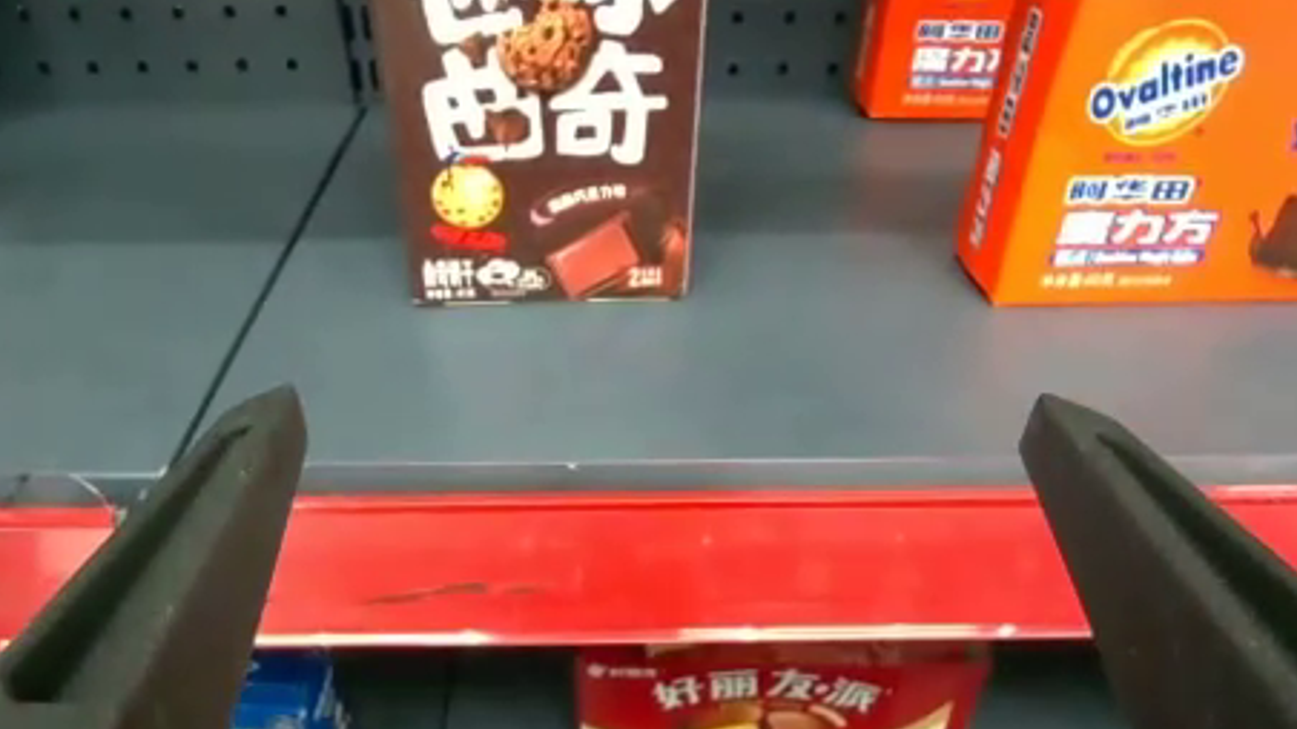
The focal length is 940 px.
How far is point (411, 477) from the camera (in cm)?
24.9
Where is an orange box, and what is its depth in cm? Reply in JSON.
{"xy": [1255, 147], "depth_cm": 28.3}
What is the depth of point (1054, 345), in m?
0.29
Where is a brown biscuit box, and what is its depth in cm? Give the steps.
Position in the image: (540, 24)
Edge pixels: (394, 119), (695, 119)
Size in pixels = 695 - 394 = 301 px
Real size: about 9.3 cm
Distance from the camera = focal length * real size / size in pixels = 940 * 9.3 / 301 = 29.0 cm
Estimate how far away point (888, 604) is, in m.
0.25
